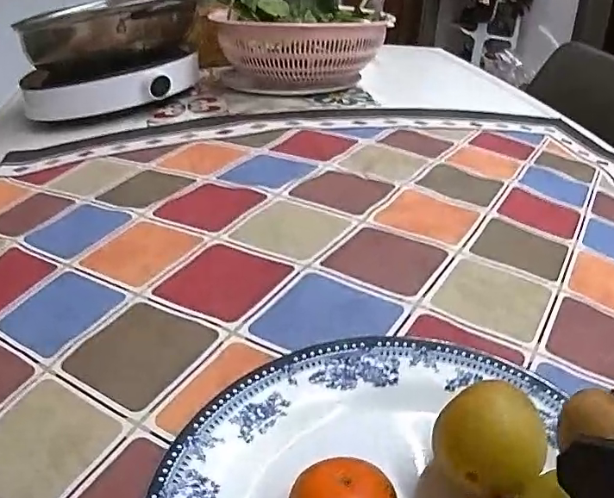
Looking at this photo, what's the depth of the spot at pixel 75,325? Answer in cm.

Roughly 29.4cm.

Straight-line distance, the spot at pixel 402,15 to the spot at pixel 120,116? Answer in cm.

The distance is about 192.3cm.

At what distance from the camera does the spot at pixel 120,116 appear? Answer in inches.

I'd estimate 24.9in.

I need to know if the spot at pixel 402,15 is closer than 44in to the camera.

No.

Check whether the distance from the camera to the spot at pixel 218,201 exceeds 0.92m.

No.

